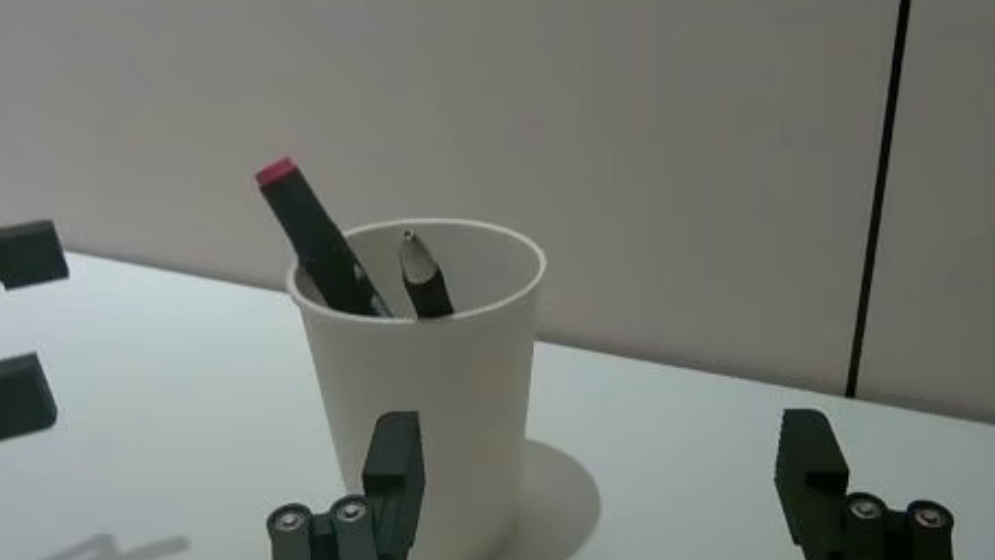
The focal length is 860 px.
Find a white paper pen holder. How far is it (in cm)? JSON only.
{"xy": [418, 383], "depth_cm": 27.2}
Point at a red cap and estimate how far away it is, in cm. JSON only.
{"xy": [278, 173], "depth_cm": 29.0}
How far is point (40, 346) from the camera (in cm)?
48.3
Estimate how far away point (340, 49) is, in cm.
47.3
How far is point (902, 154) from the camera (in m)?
0.382
